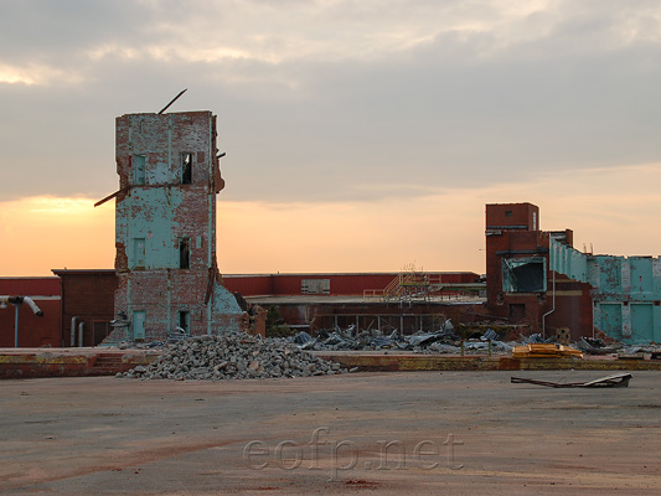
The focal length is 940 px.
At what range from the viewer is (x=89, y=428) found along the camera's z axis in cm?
1613

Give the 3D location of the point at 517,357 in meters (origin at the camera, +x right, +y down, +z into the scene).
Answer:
(5.57, 3.26, 28.07)

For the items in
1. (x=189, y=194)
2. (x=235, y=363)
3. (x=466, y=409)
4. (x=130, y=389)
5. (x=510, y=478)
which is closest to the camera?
(x=510, y=478)

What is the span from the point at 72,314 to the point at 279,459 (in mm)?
35732

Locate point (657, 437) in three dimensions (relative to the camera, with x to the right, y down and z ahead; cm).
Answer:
(479, 277, 1383)

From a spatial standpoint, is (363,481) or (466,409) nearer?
(363,481)

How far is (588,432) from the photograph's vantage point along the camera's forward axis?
47.1 feet

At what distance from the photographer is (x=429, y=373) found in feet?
90.0

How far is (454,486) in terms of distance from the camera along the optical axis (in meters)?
10.8

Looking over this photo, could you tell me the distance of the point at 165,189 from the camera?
41586 millimetres

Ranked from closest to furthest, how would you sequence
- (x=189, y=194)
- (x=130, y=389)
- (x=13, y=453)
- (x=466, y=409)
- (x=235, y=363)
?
(x=13, y=453), (x=466, y=409), (x=130, y=389), (x=235, y=363), (x=189, y=194)

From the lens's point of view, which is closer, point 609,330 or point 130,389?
point 130,389

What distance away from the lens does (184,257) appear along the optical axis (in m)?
42.0

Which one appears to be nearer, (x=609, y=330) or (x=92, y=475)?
(x=92, y=475)

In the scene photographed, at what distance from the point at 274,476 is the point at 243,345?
18.4m

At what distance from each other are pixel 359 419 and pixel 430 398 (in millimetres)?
3685

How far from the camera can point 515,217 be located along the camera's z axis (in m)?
48.8

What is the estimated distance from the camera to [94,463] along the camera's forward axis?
1270 cm

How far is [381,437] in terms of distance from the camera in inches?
567

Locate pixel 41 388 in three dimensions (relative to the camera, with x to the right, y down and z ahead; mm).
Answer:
(-7683, 3742, 24972)

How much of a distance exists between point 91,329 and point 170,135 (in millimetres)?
11038

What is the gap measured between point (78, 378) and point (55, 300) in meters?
19.5

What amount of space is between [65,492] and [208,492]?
5.59ft
